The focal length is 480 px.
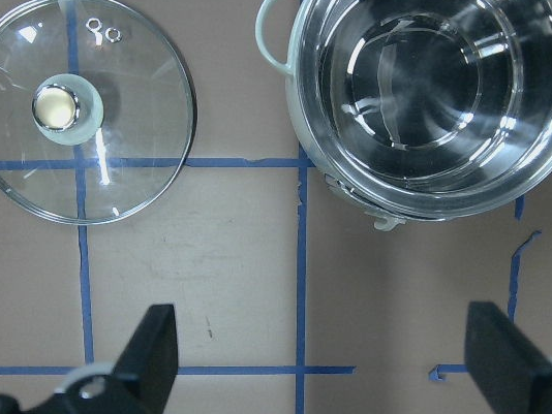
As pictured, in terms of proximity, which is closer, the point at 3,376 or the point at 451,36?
the point at 451,36

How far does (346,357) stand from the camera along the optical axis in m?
0.553

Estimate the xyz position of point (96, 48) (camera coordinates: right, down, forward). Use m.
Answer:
(-0.185, -0.164, 0.499)

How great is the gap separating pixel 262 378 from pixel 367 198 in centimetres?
27.4

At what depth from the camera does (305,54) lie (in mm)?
367

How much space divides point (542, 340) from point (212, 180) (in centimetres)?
41.7

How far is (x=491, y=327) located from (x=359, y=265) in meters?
0.413

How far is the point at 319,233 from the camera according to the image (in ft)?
1.741

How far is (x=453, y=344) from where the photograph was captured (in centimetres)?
55.1

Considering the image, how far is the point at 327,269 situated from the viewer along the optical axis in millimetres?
537

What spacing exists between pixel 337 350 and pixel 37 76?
439 millimetres

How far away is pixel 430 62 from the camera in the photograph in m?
0.463

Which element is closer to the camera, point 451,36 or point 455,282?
point 451,36

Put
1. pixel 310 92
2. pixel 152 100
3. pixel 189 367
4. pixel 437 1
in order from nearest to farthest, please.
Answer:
pixel 310 92
pixel 437 1
pixel 152 100
pixel 189 367

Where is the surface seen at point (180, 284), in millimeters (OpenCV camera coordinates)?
(-106, 86, 540)

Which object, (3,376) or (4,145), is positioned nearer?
(4,145)

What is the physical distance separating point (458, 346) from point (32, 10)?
0.584 metres

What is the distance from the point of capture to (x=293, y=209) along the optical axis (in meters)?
0.526

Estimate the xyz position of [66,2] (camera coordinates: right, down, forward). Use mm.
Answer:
(-213, -208, 490)

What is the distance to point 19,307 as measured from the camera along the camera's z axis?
0.543 metres

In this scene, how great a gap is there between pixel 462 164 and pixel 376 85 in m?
0.112

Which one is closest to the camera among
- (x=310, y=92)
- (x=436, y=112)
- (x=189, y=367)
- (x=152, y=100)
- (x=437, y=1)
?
(x=310, y=92)

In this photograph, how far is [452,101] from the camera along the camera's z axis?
0.468 meters
